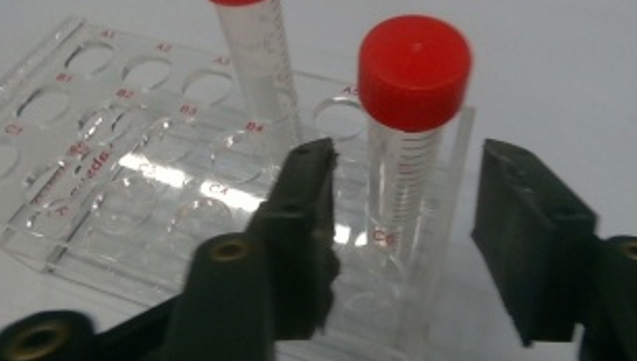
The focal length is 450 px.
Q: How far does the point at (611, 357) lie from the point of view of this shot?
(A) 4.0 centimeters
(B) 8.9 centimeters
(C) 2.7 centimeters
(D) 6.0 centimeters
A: (D)
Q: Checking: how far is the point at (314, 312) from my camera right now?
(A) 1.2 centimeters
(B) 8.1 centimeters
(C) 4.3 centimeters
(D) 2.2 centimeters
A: (B)
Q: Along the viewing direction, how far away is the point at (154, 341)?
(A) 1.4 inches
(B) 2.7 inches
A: (B)
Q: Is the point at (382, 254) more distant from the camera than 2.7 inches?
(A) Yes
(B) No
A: (A)
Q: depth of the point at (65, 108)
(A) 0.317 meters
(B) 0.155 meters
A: (B)
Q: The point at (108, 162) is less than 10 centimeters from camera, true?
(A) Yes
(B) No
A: (B)
